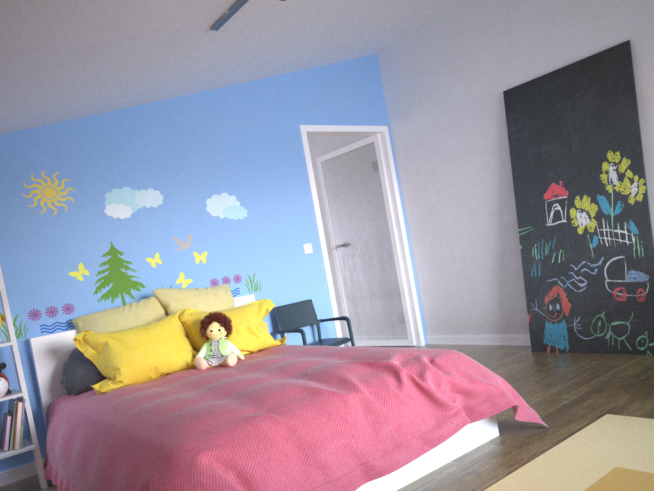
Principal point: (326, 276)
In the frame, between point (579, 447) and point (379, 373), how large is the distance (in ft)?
2.88

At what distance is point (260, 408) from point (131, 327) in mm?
1602

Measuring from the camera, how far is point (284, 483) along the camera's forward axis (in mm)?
1889

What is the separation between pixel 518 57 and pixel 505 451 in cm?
309

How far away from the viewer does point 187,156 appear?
4149mm

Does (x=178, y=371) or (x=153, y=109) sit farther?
(x=153, y=109)

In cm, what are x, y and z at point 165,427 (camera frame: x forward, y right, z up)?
(211, -60, -56)

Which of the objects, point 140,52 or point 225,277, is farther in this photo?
point 225,277

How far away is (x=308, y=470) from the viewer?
6.48 feet

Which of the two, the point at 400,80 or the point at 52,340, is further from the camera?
the point at 400,80

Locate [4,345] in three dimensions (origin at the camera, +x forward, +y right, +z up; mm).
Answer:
(3078, -1754, -375)

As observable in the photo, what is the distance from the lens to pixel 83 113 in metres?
3.64

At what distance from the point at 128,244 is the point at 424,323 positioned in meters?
2.90

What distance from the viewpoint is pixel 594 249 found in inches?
153

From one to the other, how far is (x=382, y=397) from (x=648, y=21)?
3038 millimetres

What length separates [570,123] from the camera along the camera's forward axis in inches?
156

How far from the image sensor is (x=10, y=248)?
3.41m

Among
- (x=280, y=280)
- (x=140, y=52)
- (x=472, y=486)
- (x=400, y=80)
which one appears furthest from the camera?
(x=400, y=80)

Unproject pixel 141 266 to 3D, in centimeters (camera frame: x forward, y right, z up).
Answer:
(387, -127, 7)

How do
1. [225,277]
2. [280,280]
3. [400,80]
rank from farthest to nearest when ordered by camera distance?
[400,80]
[280,280]
[225,277]

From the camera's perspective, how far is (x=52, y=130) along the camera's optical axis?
3.61 meters

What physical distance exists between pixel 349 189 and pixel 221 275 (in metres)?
2.08

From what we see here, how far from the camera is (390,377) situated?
2.40m
